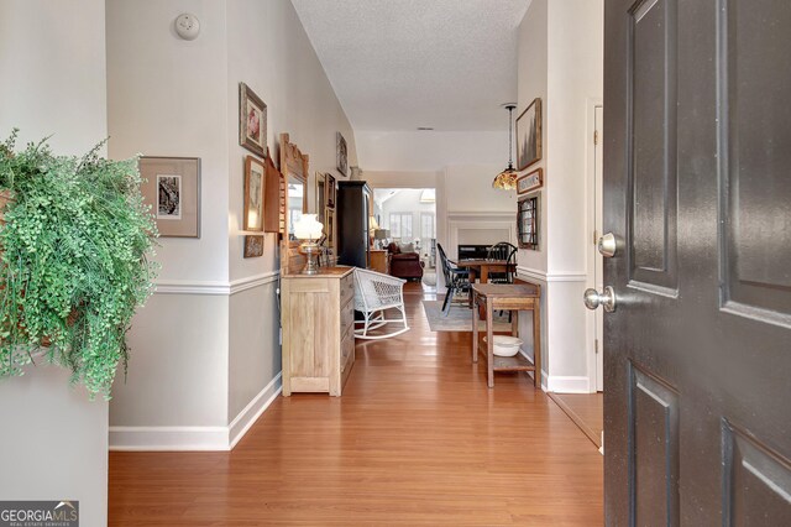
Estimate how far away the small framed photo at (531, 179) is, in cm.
357.4
